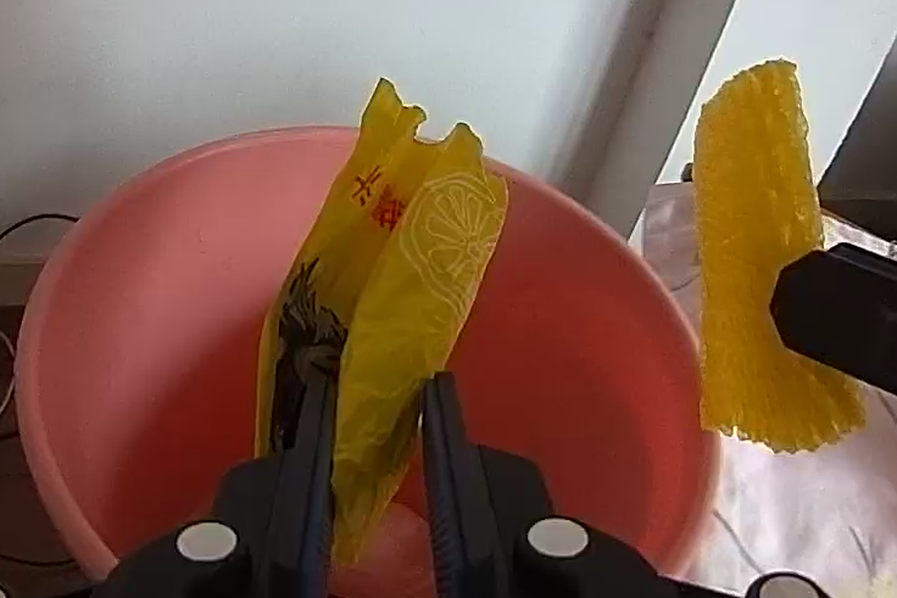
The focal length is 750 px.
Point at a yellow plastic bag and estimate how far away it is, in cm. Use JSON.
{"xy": [378, 295], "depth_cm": 13.1}
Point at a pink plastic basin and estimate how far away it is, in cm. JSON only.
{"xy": [574, 365], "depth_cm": 29.3}
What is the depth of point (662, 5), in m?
0.755
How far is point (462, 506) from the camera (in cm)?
8.7
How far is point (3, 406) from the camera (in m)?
0.731
